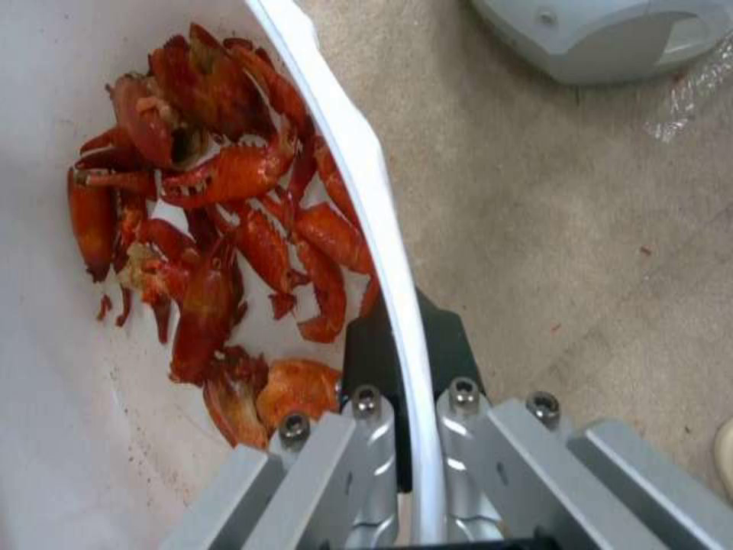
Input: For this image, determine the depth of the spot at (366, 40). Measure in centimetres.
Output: 84.5 cm.
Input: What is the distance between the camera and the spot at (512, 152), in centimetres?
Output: 72.4 cm.
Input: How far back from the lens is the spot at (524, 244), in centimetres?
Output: 71.1 cm.
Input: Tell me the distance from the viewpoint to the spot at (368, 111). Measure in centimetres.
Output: 82.7 cm.
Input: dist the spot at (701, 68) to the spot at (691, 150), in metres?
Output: 0.098 m.
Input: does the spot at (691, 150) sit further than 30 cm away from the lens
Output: Yes.
